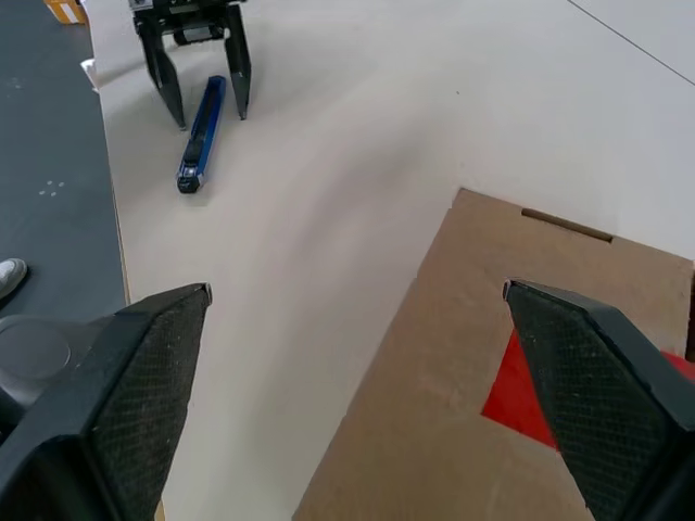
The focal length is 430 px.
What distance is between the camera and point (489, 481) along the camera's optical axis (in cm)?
12.2

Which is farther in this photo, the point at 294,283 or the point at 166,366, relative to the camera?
the point at 294,283

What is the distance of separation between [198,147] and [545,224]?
0.21 metres

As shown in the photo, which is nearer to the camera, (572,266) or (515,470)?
(515,470)

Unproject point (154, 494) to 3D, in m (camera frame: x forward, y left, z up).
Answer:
(0.070, 0.031, -0.039)

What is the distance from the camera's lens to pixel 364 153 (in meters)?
0.27

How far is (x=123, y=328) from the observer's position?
0.228 feet

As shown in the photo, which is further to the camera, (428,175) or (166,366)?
(428,175)

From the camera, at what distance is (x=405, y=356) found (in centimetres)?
14.9

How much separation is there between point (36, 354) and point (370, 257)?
27.9cm

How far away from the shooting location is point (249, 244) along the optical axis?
0.802 ft

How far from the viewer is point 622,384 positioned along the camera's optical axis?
6.4 centimetres

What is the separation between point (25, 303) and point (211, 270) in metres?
0.99

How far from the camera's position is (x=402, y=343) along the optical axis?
0.15 m

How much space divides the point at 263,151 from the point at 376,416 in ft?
0.66

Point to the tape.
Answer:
[522, 396]

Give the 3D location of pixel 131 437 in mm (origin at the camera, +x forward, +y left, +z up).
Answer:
(62, 31, -26)

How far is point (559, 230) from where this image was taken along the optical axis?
0.558ft
